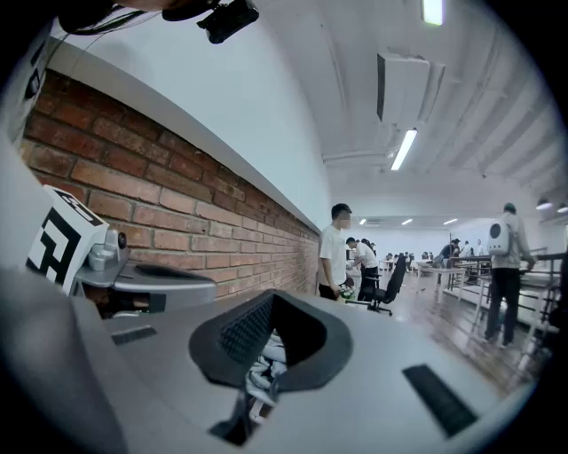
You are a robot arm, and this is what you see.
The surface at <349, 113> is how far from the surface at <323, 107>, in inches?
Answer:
Roughly 16.2 inches
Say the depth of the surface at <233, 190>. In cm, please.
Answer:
Roughly 54.9 centimetres
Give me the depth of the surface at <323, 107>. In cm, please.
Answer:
Roughly 147.7 centimetres
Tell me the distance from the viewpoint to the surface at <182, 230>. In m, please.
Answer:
Roughly 0.354 metres
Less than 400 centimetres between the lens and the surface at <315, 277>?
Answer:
Yes
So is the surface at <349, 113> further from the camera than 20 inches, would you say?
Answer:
Yes
